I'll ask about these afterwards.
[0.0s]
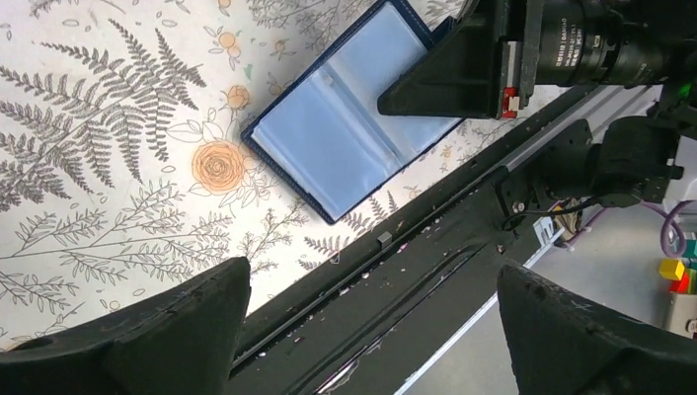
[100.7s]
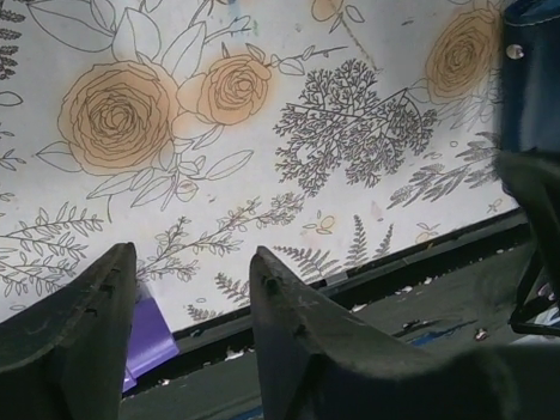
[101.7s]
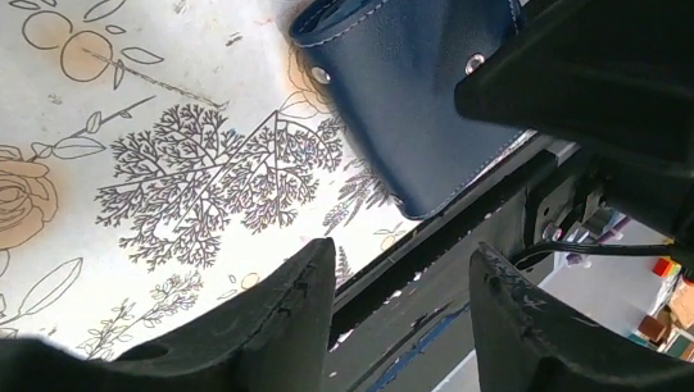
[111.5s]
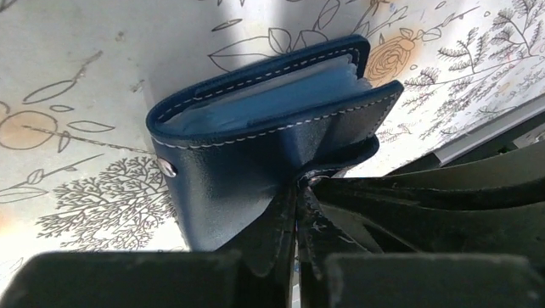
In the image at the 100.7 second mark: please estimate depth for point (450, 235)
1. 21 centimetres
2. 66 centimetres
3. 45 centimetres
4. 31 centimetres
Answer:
4
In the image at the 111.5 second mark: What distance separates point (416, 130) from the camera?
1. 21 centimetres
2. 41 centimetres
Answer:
1
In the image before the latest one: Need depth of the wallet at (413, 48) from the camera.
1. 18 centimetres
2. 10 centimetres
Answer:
1
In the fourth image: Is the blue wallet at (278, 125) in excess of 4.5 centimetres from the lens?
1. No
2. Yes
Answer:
2
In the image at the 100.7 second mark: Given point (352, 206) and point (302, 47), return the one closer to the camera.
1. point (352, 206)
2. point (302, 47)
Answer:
2
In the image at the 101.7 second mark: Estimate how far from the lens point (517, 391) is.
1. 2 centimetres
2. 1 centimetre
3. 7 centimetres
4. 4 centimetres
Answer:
3
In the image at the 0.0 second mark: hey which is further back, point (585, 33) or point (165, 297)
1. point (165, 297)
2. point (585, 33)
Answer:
2
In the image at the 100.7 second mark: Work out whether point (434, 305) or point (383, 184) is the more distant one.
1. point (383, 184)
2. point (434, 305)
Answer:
2
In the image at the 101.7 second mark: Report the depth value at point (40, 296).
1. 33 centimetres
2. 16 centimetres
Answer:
2
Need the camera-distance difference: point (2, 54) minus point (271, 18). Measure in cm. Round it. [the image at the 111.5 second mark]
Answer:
-2 centimetres.
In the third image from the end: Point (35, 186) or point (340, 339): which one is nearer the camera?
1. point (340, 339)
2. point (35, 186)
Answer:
1
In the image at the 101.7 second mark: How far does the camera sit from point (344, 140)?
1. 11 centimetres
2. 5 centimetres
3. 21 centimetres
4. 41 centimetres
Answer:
3
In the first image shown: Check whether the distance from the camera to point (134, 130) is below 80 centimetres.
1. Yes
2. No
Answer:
1
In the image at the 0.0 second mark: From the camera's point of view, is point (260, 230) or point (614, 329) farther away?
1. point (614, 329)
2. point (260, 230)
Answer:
2
